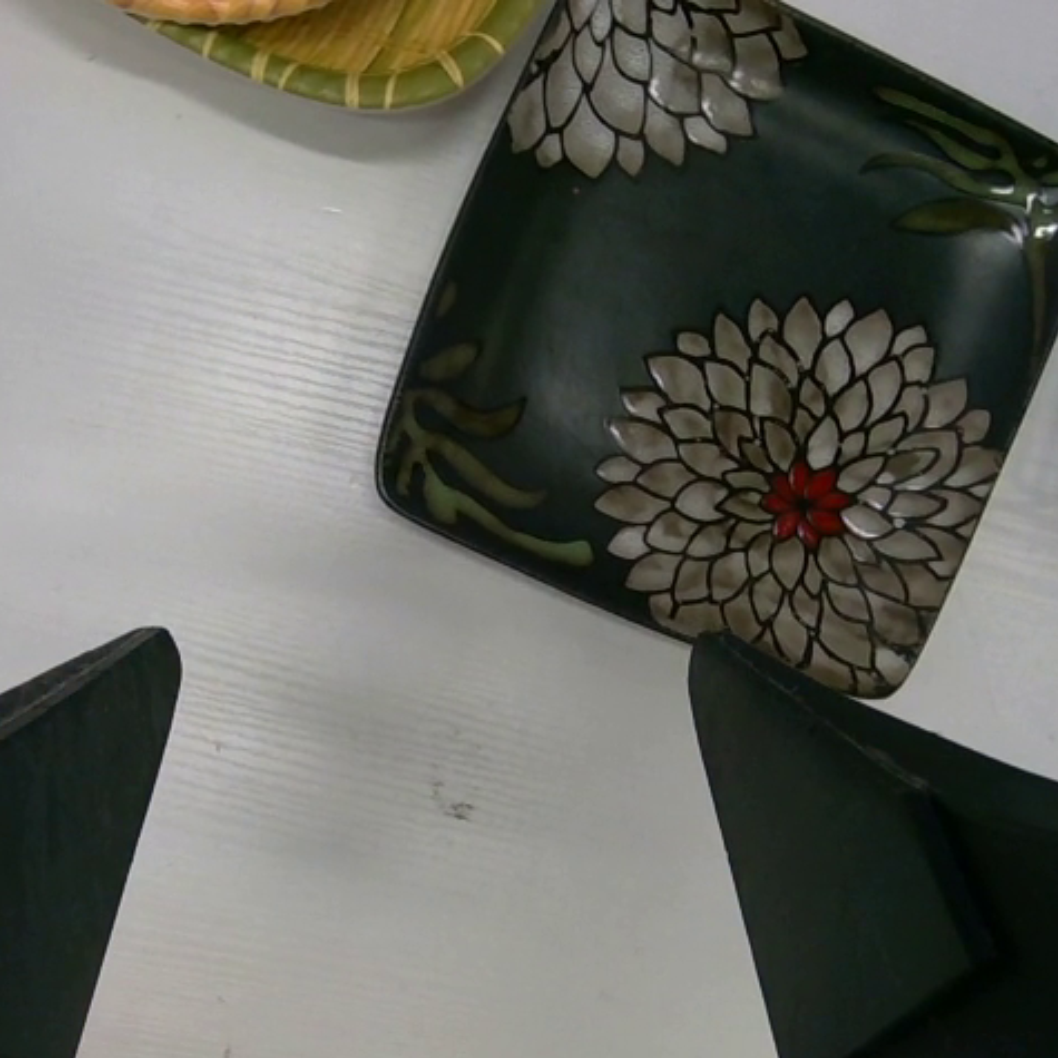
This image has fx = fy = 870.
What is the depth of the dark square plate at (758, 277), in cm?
28.4
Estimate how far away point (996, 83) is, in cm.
29.7
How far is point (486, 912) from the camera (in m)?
0.304
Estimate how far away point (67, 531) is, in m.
0.284
